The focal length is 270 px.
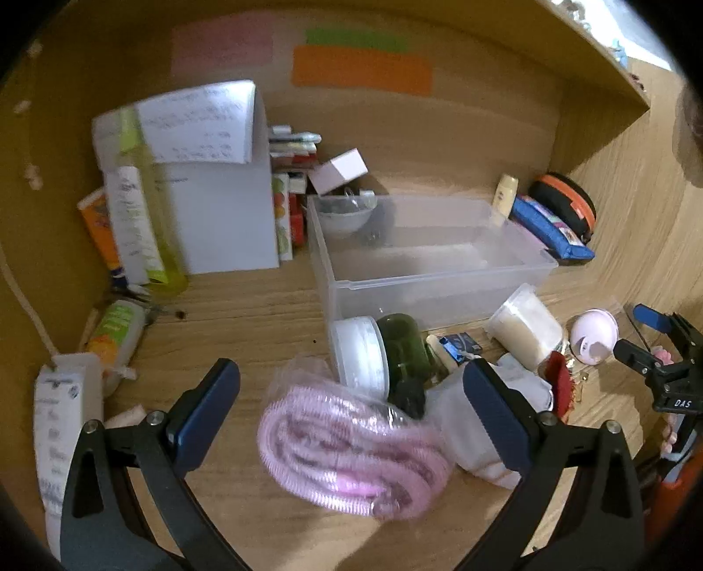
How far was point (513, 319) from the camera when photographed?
202 mm

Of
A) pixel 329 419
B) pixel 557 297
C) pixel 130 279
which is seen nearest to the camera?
pixel 329 419

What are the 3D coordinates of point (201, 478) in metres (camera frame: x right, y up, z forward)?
(-0.108, -0.138, 0.134)

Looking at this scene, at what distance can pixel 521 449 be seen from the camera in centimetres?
5.7

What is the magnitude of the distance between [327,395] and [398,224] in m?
0.252

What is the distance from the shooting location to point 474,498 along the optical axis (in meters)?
0.136

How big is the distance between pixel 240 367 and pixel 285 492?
4.39 inches

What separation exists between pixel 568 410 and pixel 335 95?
0.436m

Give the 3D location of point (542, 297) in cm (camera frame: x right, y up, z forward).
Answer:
(27.1, -1.7, 31.5)

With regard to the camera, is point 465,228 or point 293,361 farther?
point 465,228

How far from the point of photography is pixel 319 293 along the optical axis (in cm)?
27.8

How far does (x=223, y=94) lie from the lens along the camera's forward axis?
0.494 feet

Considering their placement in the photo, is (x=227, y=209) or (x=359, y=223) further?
(x=359, y=223)

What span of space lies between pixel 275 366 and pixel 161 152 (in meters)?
0.227

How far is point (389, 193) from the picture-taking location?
41.8 centimetres

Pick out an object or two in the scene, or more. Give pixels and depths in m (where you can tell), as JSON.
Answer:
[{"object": "small bowl", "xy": [345, 215], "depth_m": 0.316}, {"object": "cream jar", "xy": [525, 330], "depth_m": 0.194}, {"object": "clear plastic bin", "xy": [519, 263]}, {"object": "plastic bag", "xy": [351, 457], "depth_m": 0.130}, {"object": "blue pouch", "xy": [548, 229], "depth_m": 0.359}, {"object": "note", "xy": [219, 185], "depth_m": 0.240}]

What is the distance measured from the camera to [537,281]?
0.241 m

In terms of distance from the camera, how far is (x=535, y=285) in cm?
24.4
